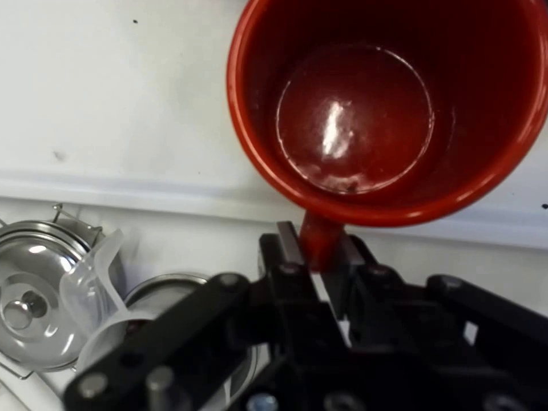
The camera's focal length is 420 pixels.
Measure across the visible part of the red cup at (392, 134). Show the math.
Real span ≈ 8.4 cm
Edge pixels: (237, 134), (538, 134)
Span in pixels = 538 − 237 = 301 px
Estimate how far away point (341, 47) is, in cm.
17.1
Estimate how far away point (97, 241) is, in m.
0.272
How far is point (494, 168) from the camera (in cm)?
11.9
